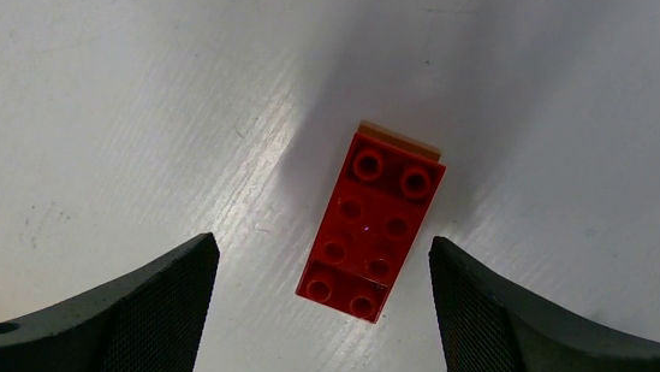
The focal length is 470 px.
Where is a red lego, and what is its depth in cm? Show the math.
Location: (391, 176)
Edge pixels: (339, 310), (405, 137)
Apparent size = √((405 - 339)² + (310 - 137)²) = 185 px
Real size ≈ 6.7 cm
Depth = focal length · real size / apparent size = 470 · 6.7 / 185 = 17.0 cm
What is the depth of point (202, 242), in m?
0.14
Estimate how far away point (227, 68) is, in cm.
17.7
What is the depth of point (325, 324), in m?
0.20
